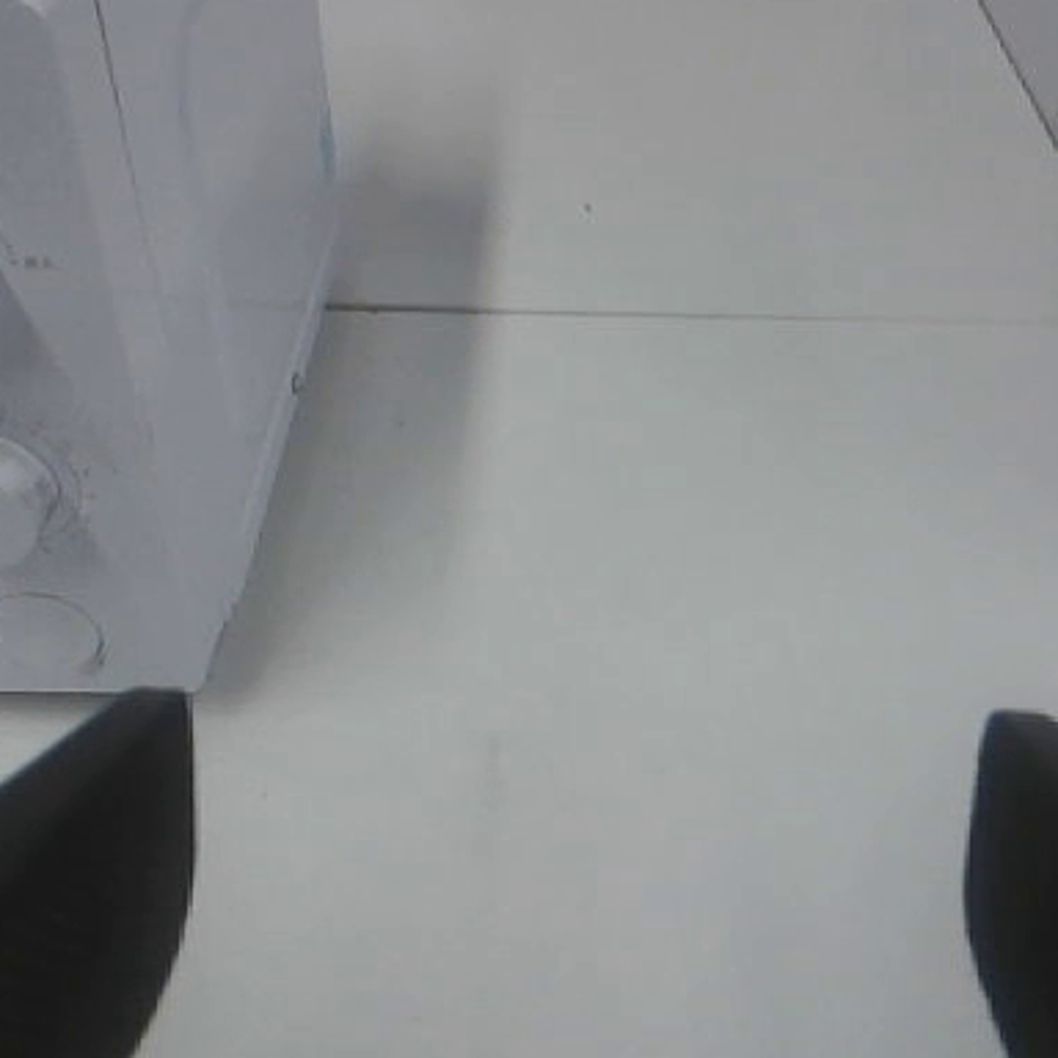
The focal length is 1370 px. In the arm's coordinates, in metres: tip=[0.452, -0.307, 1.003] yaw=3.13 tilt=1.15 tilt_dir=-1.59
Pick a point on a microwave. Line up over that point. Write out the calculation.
Microwave: pixel (20, 241)
Where the gripper would land: below the picture
Offset right in the picture: about -0.137 m
Offset up in the picture: about 0.218 m
Picture right, in the arm's axes = (cos(yaw), sin(yaw)) = (cos(3.13), sin(3.13)) = (-1.000, 0.012)
Picture up, in the arm's axes = (-sin(yaw), cos(yaw)) = (-0.012, -1.000)
Move = offset right * picture right + offset up * picture up = -0.137 * (-1.000, 0.012) + 0.218 * (-0.012, -1.000) = (0.134, -0.220) m
Target = tip + move = (0.452, -0.307) + (0.134, -0.220) = (0.586, -0.527) m
Distance to move = sqrt(0.134^2 + (-0.220)^2) = 0.258 m
Lined up already (within 0.02 m)? 0.258 >= 0.02, so no
